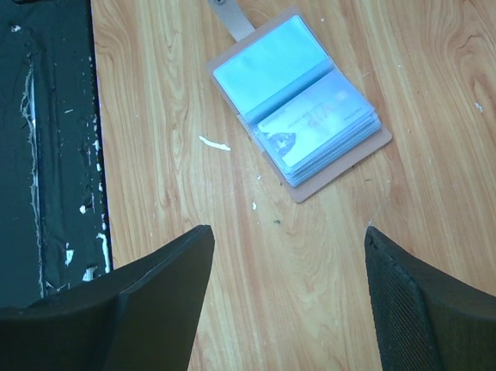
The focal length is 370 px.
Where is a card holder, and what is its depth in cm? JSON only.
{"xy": [276, 73], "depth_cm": 33.6}
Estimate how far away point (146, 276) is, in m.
0.093
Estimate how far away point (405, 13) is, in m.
0.354
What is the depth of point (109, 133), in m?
0.360
